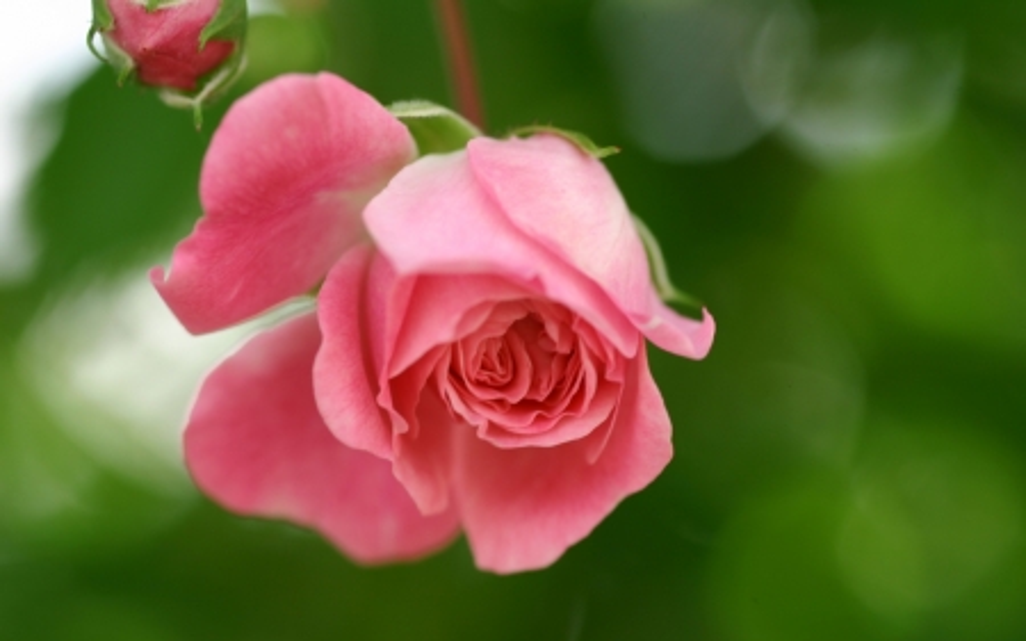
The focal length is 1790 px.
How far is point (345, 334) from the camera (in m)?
0.234
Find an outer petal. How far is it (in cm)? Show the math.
Position in the image: (479, 242)
Edges: (384, 190), (634, 329)
Span in the image = √((634 − 384)² + (329 − 190)²) = 286 px
Real span ≈ 3.6 cm
Distance from the camera = focal length × real span / span in the image = 1790 × 3.6 / 286 = 22.5 cm
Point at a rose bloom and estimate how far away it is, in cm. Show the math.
Position in the image: (422, 331)
Edges: (204, 195), (650, 477)
Span in the image = √((650 − 204)² + (477 − 195)²) = 528 px
Real span ≈ 7.1 cm
Distance from the camera = focal length × real span / span in the image = 1790 × 7.1 / 528 = 24.1 cm
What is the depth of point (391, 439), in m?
0.237
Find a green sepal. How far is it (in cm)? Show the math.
Position in the image: (568, 138)
Edges: (511, 131), (619, 151)
Span in the image = √((619 − 511)² + (151 − 131)²) = 110 px
Real span ≈ 1.5 cm
Distance from the camera = focal length × real span / span in the image = 1790 × 1.5 / 110 = 24.4 cm
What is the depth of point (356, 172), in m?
0.243
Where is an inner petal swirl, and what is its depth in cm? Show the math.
Position in the image: (530, 375)
Edges: (436, 372), (621, 379)
Span in the image = √((621 − 436)² + (379 − 372)²) = 185 px
Real span ≈ 2.5 cm
Distance from the camera = focal length × real span / span in the image = 1790 × 2.5 / 185 = 24.2 cm
